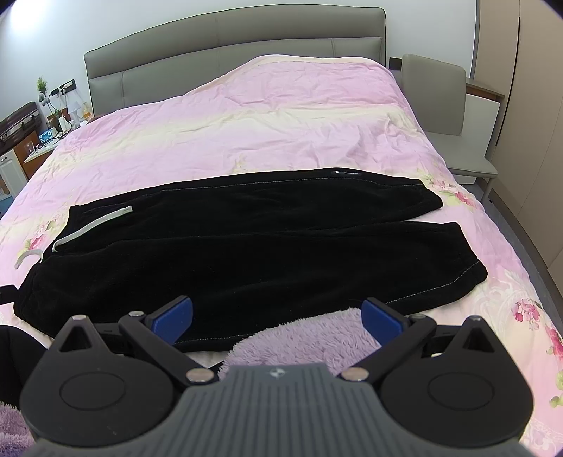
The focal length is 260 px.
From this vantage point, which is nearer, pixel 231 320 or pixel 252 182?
pixel 231 320

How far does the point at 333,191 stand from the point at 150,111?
1.00 metres

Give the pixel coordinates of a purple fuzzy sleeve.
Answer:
(310, 338)

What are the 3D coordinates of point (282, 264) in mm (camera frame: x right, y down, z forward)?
(4, 42, 423)

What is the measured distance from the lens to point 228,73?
3.856 feet

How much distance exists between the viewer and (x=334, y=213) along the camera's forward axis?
505mm

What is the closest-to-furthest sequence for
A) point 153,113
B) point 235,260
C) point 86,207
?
point 235,260 → point 86,207 → point 153,113

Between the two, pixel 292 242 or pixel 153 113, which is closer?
pixel 292 242

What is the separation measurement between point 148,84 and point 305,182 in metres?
1.33

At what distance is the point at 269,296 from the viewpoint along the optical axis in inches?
15.17

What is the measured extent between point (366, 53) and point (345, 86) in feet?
1.60

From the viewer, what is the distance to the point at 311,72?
103.2cm

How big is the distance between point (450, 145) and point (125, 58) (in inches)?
76.38

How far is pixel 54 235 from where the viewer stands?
1.737ft

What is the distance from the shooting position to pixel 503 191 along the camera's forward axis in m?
1.29

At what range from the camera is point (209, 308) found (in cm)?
37.4

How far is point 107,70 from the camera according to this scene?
1.16 m

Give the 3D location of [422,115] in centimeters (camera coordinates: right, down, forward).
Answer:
(74.5, -63.9, 112.0)
